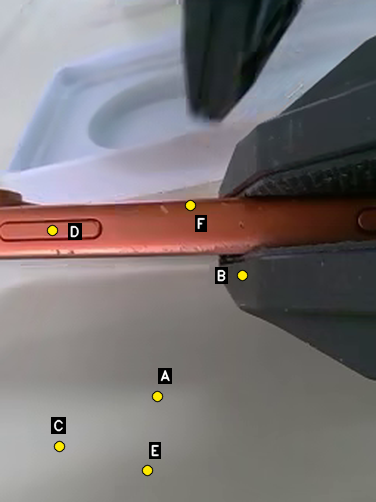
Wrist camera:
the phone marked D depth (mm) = 91
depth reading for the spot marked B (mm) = 84
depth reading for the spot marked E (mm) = 136
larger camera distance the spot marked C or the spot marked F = spot marked C
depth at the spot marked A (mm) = 151
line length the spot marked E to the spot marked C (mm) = 28
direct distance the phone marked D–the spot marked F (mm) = 22
